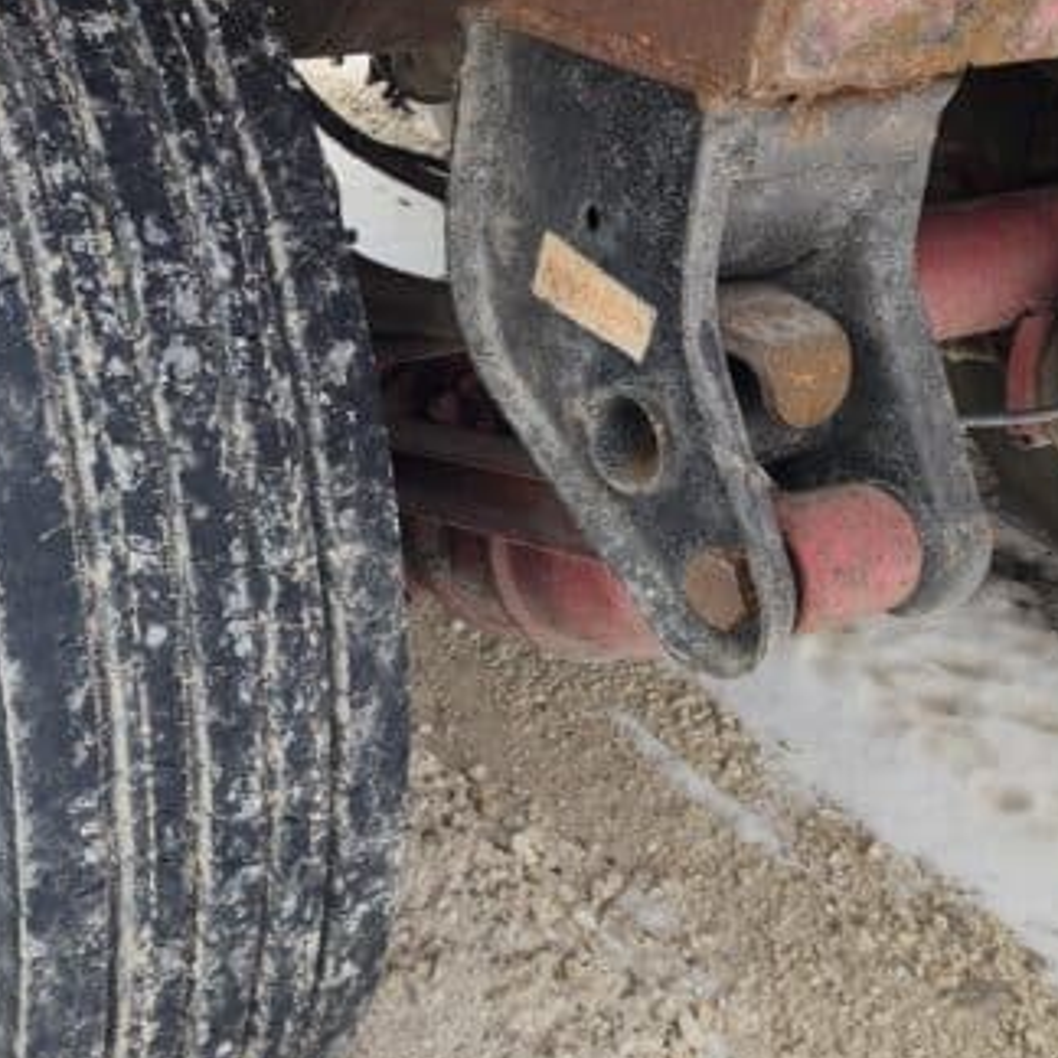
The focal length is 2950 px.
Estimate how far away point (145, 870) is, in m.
1.67
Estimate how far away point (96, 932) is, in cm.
166.7
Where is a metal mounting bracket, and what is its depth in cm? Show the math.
Position in the image: (644, 324)
Endpoints: (488, 17), (912, 605)
Apparent size = sqrt((912 - 488)^2 + (605 - 17)^2) = 725 px
True size ≈ 38.7 cm
Depth = focal length * true size / apparent size = 2950 * 38.7 / 725 = 157.5 cm
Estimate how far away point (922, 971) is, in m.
2.33
